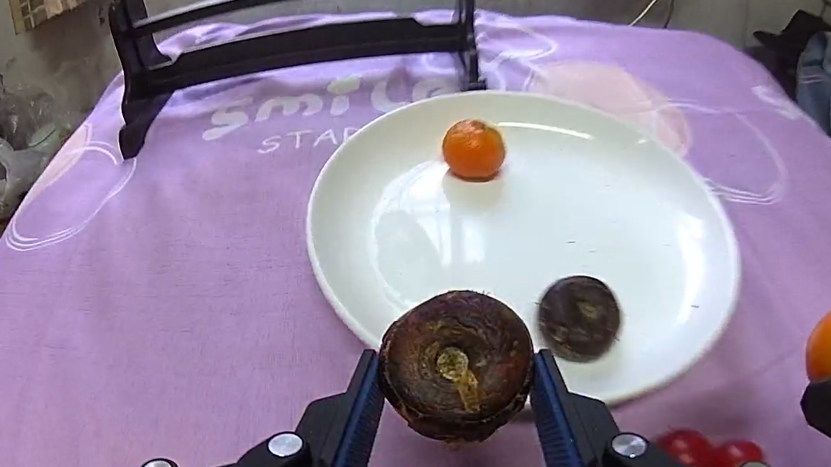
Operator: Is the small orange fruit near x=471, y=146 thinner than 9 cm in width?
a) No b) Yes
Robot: b) Yes
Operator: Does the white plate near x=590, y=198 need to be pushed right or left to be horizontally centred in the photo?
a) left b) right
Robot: a) left
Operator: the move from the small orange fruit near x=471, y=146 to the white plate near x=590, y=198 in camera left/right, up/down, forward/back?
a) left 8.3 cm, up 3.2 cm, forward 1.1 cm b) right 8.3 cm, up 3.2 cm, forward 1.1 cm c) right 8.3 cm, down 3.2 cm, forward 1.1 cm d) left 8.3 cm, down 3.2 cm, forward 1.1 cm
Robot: c) right 8.3 cm, down 3.2 cm, forward 1.1 cm
